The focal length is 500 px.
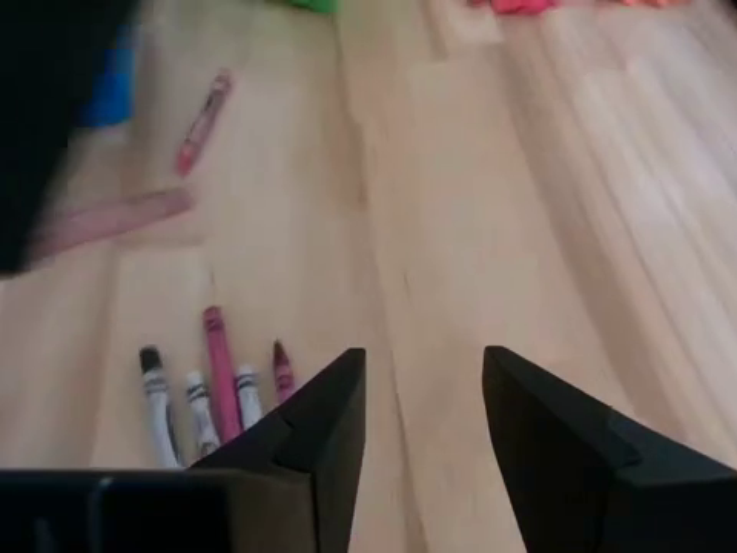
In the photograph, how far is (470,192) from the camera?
1.005ft

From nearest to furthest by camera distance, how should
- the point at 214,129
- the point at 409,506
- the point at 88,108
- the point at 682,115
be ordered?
the point at 88,108 < the point at 409,506 < the point at 214,129 < the point at 682,115

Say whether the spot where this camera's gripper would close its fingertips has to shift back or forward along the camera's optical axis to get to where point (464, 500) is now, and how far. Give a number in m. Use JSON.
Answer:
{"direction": "forward", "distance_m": 0.104}

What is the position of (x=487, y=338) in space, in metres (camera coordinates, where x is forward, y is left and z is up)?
(0.255, -0.061, -0.032)

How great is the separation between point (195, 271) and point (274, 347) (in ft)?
0.197

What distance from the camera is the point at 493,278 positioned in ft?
0.902

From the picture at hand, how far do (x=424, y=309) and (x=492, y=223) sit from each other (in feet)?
0.245

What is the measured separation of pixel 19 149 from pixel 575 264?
0.877 feet

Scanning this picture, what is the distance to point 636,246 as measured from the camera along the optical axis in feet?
0.975

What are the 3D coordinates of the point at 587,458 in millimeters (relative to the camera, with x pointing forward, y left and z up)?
(62, -28, -23)

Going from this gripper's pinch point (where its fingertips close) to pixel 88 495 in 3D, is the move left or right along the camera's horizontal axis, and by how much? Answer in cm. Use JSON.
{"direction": "left", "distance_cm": 3.3}

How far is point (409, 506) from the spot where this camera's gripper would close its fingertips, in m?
0.127

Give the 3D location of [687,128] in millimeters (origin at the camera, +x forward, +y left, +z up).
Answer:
(361, -237, 110)

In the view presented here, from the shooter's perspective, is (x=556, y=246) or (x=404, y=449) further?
(x=556, y=246)

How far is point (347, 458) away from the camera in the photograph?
3.23 inches

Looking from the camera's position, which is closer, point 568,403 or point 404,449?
point 568,403

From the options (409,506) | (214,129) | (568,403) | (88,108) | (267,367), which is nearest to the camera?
(568,403)

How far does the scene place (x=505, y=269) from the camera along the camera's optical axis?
0.915 feet

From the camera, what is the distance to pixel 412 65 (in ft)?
1.199

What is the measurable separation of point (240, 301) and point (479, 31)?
0.298 meters

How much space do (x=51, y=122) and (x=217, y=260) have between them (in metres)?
0.174

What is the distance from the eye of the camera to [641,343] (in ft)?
0.859

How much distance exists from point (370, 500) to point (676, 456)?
0.171m

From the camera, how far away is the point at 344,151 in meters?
0.313

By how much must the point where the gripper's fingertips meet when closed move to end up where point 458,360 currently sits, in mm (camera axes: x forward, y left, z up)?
(138, -31, -23)

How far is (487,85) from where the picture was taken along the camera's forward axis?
363mm

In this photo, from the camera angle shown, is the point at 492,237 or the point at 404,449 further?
the point at 492,237
